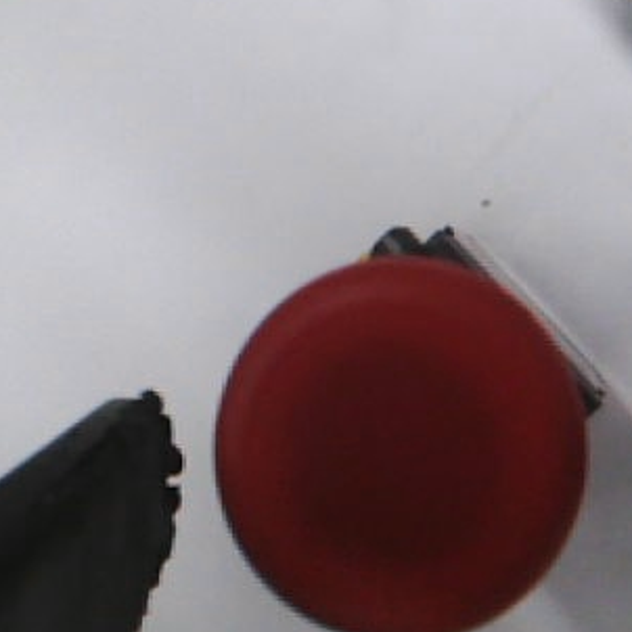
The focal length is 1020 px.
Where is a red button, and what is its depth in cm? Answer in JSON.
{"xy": [402, 448], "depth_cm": 10.3}
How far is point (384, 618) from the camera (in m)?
0.102
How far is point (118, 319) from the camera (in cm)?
18.4
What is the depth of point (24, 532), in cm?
8.4
